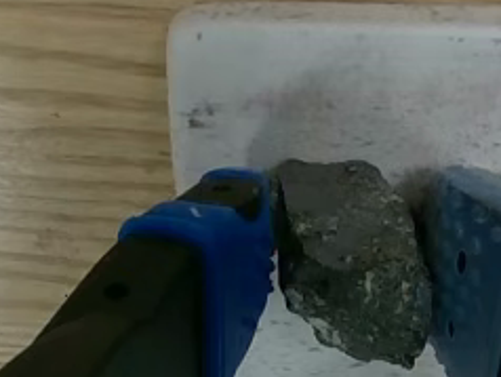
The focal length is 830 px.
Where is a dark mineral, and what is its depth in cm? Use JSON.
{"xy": [350, 264], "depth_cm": 12.0}
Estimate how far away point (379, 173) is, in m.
0.118
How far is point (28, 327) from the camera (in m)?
0.148
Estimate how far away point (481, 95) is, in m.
0.109
